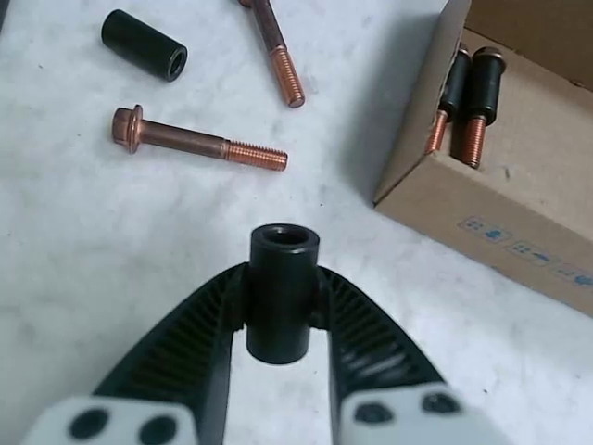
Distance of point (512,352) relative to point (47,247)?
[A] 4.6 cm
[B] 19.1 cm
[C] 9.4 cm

B

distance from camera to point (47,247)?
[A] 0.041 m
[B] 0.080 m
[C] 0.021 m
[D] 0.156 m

D

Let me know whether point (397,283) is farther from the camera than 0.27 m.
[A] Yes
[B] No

B

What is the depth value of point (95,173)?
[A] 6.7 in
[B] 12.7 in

A

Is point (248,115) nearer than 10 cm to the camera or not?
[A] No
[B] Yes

A

